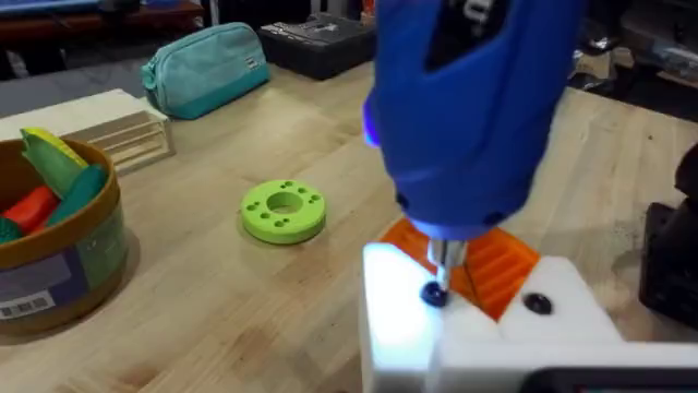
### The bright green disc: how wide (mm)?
about 86mm

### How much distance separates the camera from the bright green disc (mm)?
about 435mm

